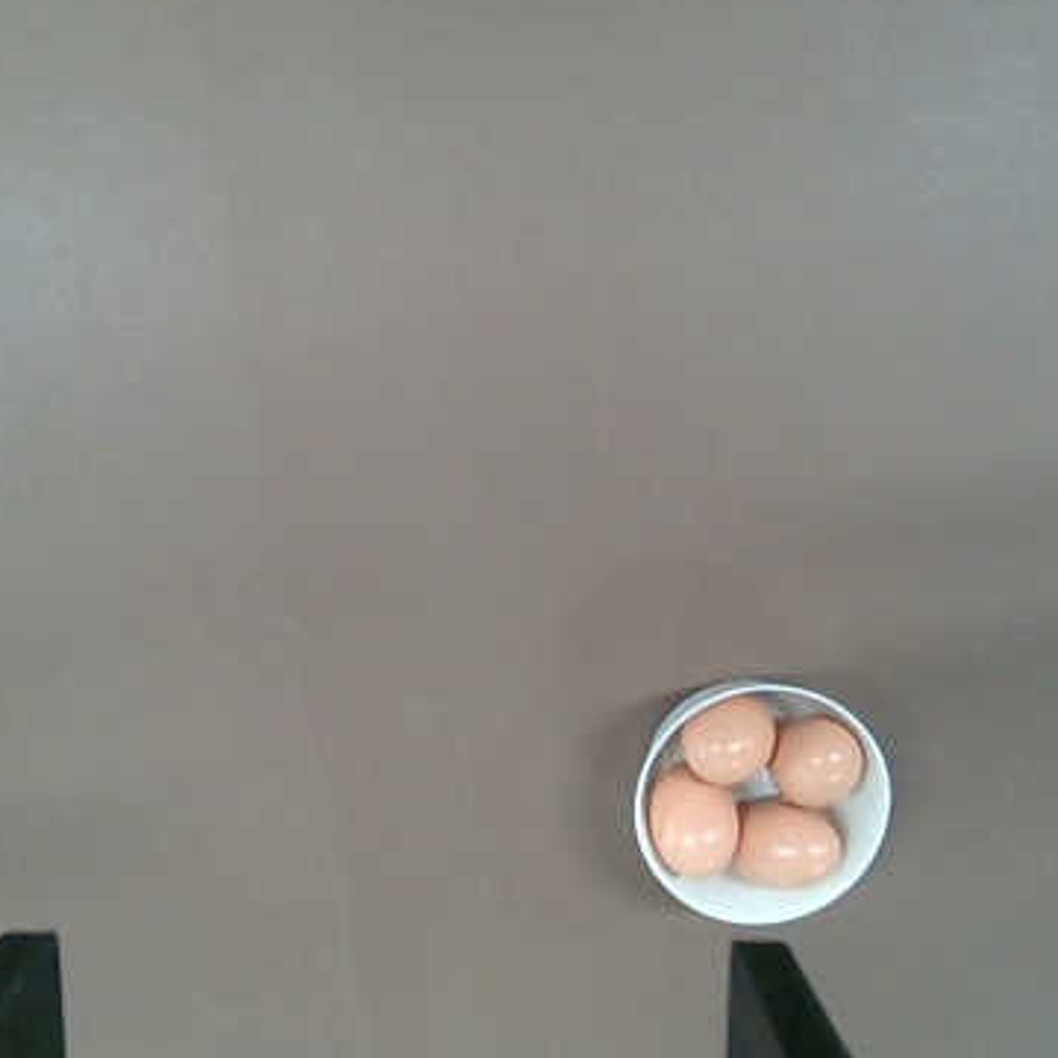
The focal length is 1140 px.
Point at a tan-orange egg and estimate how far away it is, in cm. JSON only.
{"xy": [789, 847], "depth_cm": 50.1}
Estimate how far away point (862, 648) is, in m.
0.554
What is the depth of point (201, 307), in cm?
52.9
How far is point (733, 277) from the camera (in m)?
0.524
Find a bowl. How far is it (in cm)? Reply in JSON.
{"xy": [724, 897], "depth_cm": 53.0}
